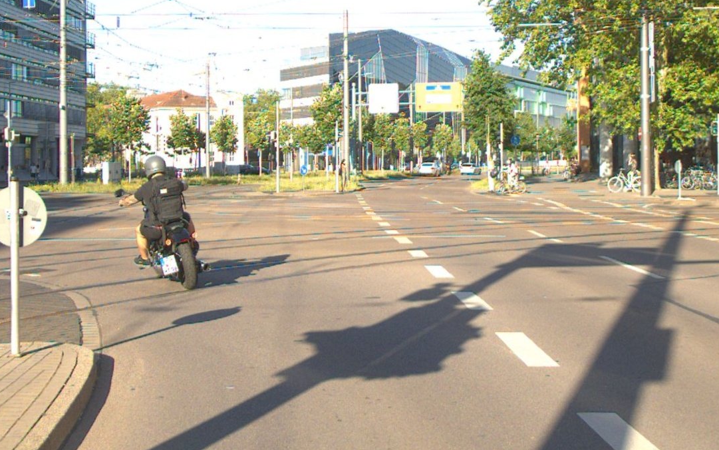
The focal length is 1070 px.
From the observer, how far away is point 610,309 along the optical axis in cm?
1115

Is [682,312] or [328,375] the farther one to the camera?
[682,312]

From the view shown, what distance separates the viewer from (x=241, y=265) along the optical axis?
1597 cm

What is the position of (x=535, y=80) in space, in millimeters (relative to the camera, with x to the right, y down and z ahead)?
(9201, -7180, 55852)

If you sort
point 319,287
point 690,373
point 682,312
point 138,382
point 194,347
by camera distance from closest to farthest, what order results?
point 138,382 → point 690,373 → point 194,347 → point 682,312 → point 319,287

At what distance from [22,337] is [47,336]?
0.21m

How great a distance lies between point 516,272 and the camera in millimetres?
14783

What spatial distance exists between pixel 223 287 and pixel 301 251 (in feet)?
18.1

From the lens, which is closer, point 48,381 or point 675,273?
point 48,381

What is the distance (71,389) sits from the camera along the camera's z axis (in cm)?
666

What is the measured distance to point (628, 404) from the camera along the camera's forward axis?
7013 millimetres

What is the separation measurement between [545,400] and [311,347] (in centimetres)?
238

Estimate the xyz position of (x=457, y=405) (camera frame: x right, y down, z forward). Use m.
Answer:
(0.63, 1.10, 6.96)

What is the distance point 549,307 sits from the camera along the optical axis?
11.3 metres

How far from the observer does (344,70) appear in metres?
61.1

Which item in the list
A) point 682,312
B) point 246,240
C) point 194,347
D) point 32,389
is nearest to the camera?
point 32,389

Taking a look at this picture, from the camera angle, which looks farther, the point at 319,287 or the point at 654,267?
the point at 654,267

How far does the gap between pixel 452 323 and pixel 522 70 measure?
46929mm

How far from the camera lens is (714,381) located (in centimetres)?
772

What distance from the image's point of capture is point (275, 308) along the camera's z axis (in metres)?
11.2

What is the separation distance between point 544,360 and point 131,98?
218 feet

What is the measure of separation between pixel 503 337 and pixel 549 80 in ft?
158

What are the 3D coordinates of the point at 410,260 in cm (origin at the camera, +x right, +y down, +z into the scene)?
(77, 51, 1650)
